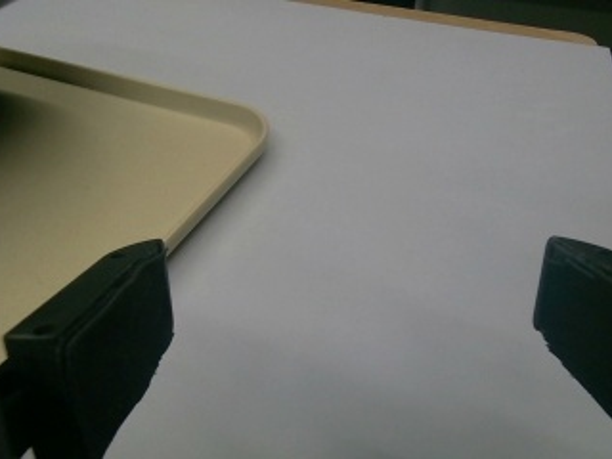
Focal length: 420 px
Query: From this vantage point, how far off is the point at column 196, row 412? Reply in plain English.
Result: Around 5.6 inches.
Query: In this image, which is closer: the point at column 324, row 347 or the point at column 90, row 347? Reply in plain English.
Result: The closer one is the point at column 90, row 347.
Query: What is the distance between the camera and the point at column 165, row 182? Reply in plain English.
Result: Maybe 8.8 inches.
